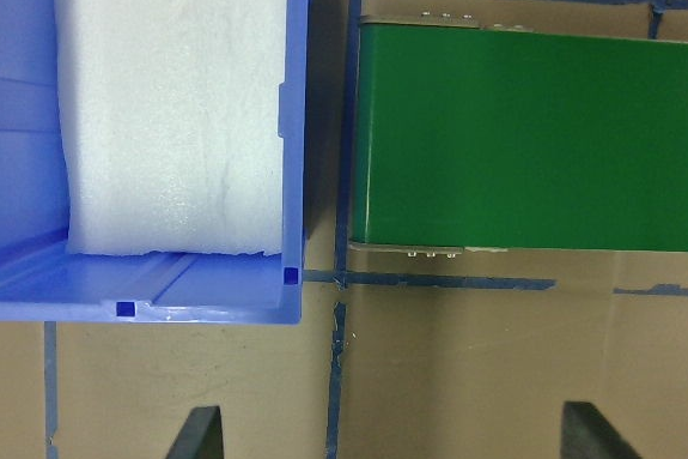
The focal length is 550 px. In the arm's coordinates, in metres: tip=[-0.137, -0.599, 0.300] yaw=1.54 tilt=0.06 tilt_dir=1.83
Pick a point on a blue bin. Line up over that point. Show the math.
Blue bin: at (18, 275)
Where the gripper would land: (341, 251)
Offset right in the image ≈ -0.215 m
Offset up in the image ≈ 0.004 m
Image right, in the arm's axes = (cos(yaw), sin(yaw)) = (cos(1.54), sin(1.54)) = (0.031, 1.000)
Image up, in the arm's axes = (-sin(yaw), cos(yaw)) = (-1.000, 0.031)
Move = offset right * image right + offset up * image up = -0.215 * (0.031, 1.000) + 0.004 * (-1.000, 0.031) = (-0.011, -0.215) m
Goal = tip + move = (-0.137, -0.599) + (-0.011, -0.215) = (-0.148, -0.814) m
Length of the move = sqrt((-0.011)^2 + (-0.215)^2) = 0.215 m
Already lined up (within 0.02 m)? 0.215 >= 0.02, so no
